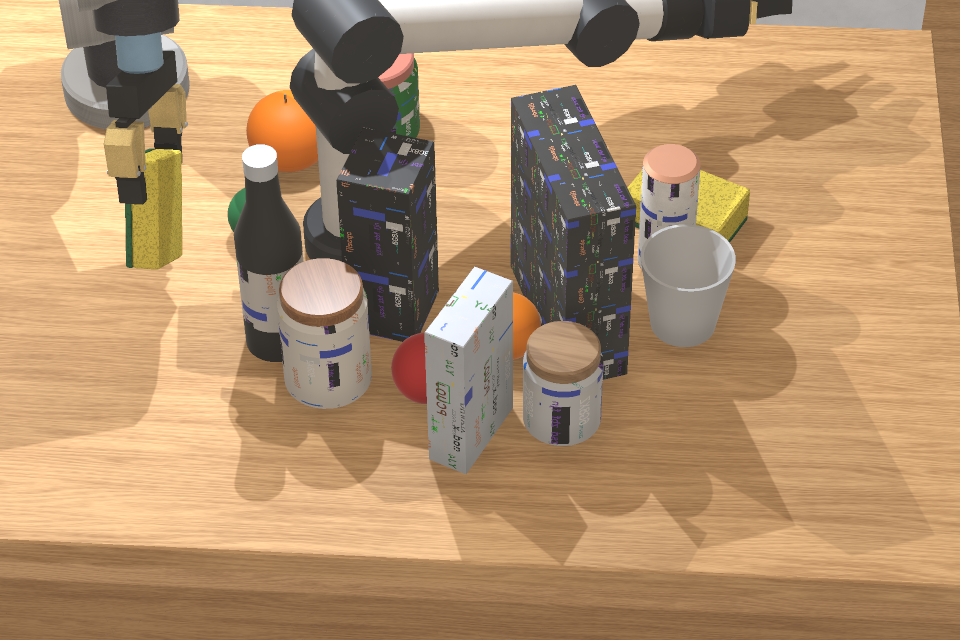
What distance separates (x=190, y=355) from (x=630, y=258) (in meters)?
0.43

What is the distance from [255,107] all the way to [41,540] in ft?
1.71

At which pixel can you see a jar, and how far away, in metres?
(324, 333), 2.079 metres

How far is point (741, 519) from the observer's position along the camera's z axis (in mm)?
2065

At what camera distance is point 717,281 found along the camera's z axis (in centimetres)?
220.5

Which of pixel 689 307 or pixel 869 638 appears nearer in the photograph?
pixel 689 307

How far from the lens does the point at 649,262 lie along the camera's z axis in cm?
219.1

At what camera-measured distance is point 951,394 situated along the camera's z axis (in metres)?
2.16

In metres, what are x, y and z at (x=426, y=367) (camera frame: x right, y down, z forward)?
(-0.046, 0.041, 2.026)

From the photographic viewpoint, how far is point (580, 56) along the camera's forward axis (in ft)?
7.46

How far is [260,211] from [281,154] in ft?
0.85

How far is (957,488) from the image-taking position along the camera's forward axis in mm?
2087

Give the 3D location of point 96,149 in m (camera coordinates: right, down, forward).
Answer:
(-0.388, -0.173, 2.402)

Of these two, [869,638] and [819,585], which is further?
[869,638]

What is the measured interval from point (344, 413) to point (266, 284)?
13.8cm

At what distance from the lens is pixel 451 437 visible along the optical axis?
207.6 centimetres

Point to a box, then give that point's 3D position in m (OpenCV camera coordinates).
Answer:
[469,369], at (-0.009, 0.042, 2.014)

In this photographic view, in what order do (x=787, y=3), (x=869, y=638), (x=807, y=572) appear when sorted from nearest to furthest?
(x=807, y=572) < (x=787, y=3) < (x=869, y=638)

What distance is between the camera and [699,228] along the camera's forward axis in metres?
2.19
